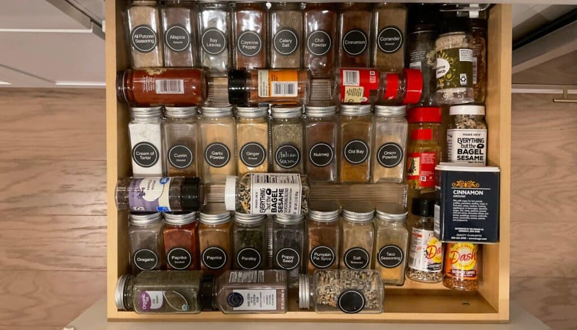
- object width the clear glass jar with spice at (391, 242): 46 millimeters.
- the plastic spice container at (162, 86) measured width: 44 millimeters.
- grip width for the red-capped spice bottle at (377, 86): 43 millimeters.
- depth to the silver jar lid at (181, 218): 757 millimeters.
